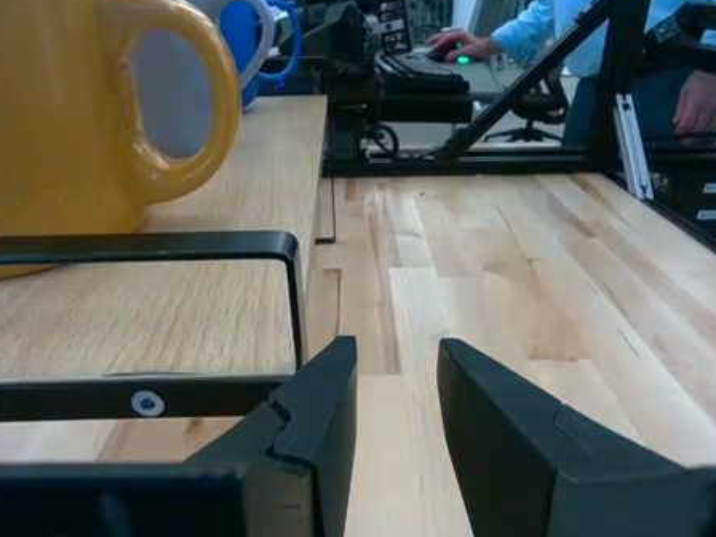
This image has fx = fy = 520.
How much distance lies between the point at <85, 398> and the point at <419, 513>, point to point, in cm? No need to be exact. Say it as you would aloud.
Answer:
Seventeen centimetres
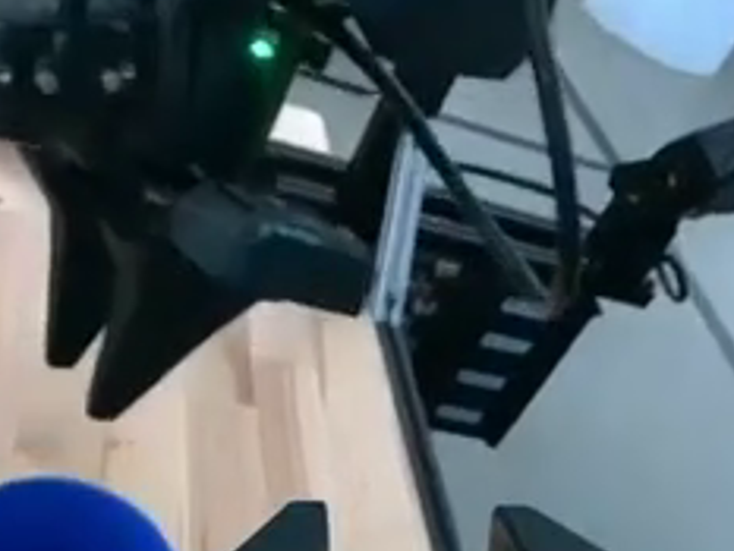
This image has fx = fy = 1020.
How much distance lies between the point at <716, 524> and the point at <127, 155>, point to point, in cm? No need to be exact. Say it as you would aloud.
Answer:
Two hundred fifteen centimetres
